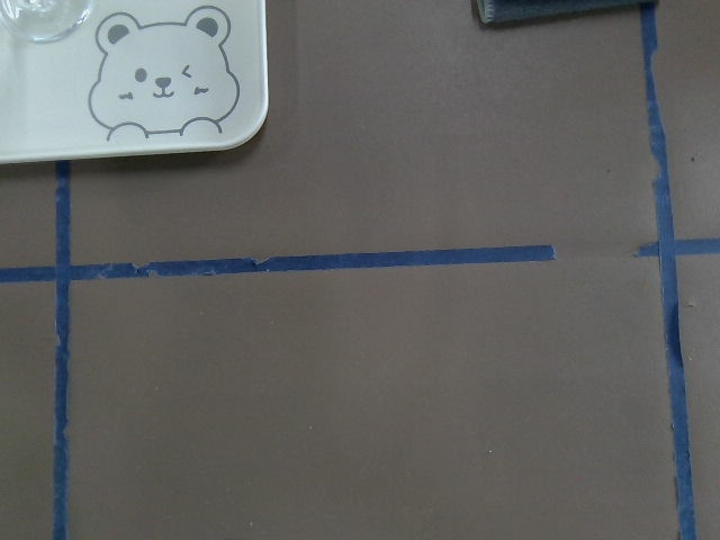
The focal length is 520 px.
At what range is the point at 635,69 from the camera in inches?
13.60

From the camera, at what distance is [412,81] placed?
350 millimetres

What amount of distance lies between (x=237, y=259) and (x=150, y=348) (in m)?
0.08

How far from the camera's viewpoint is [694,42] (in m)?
0.34

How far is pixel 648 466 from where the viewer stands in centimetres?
32.5

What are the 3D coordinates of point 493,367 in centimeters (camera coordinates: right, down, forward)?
(8.4, 6.3, 33.3)

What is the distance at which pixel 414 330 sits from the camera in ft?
1.11

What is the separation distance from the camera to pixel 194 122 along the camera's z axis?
13.83 inches

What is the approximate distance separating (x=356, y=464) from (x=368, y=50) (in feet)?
0.90

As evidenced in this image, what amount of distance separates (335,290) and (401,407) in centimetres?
8.6

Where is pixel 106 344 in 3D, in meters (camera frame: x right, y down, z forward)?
(-0.168, 0.051, 0.343)

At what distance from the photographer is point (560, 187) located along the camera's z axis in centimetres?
34.1

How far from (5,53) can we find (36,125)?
0.06m

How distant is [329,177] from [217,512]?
22.8 cm

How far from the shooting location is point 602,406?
32.9 cm

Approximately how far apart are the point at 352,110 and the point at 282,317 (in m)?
0.15

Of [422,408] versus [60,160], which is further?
[60,160]

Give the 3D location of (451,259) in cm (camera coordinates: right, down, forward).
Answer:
(5.9, -0.6, 34.0)

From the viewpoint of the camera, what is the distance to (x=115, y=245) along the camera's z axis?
1.143ft
